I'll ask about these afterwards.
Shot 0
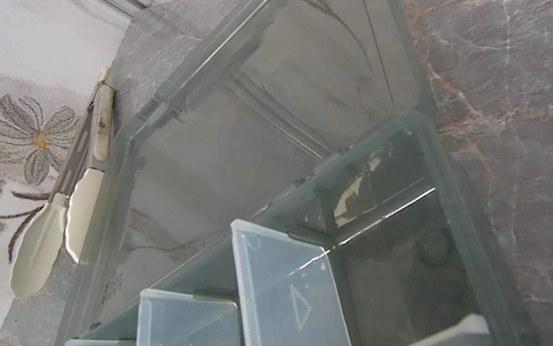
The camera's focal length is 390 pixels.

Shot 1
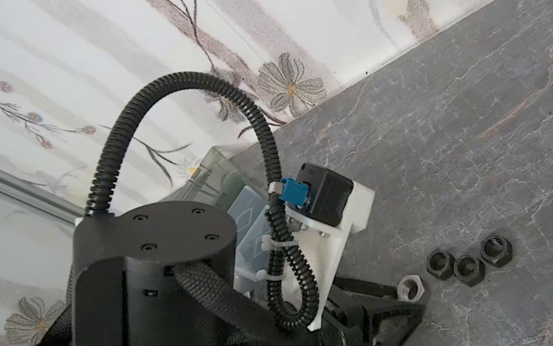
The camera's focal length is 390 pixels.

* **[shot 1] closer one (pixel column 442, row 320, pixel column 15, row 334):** pixel column 442, row 320
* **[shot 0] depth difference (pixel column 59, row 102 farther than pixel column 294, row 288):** 422 millimetres
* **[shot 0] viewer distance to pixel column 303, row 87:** 244 millimetres
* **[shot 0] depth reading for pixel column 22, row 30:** 545 millimetres
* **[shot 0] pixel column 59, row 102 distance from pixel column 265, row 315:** 534 millimetres
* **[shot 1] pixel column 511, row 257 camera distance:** 270 millimetres
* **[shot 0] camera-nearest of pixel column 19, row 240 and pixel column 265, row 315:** pixel column 265, row 315
